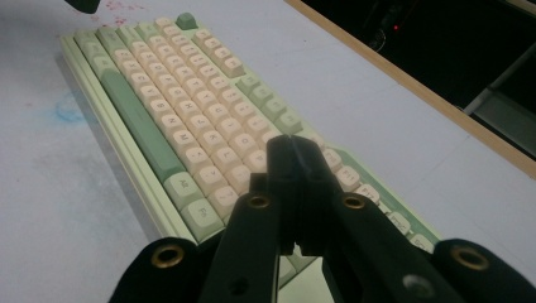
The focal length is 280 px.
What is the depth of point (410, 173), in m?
0.281
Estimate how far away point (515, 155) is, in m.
0.387
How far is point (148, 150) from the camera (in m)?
0.186
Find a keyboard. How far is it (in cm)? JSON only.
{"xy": [190, 112], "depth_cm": 21.6}
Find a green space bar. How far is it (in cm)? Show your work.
Pixel: (164, 162)
Opposite edges: (131, 130), (151, 117)
Apparent size = sqrt((151 - 131)^2 + (130 - 117)^2) = 24 px
Physical size ≈ 1.7 cm
Depth = focal length * physical size / apparent size = 280 * 1.7 / 24 = 19.8 cm
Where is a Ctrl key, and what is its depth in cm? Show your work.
Pixel: (204, 222)
Opposite edges: (188, 227), (213, 211)
Apparent size = sqrt((213 - 188)^2 + (227 - 211)^2) = 30 px
Physical size ≈ 1.7 cm
Depth = focal length * physical size / apparent size = 280 * 1.7 / 30 = 15.9 cm
